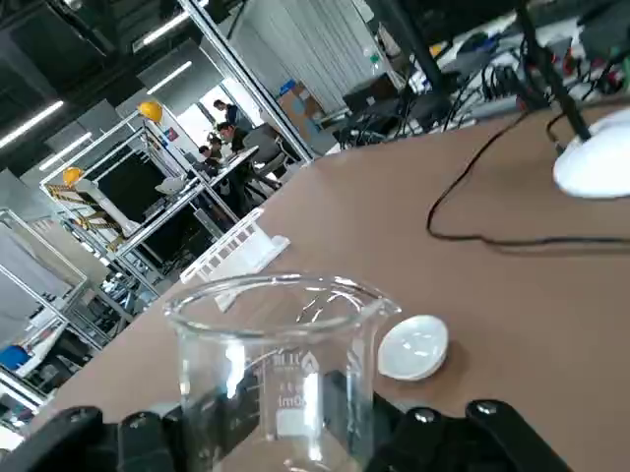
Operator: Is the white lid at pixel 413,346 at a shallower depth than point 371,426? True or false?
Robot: False
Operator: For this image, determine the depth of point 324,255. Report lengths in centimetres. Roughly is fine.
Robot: I'd say 67 cm.
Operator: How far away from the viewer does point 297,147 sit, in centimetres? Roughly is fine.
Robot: Roughly 136 cm from the viewpoint.
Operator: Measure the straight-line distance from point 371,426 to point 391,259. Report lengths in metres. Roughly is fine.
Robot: 0.43 m
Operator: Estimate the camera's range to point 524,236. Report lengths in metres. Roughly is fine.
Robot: About 0.39 m.
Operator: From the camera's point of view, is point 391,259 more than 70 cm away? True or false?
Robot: False
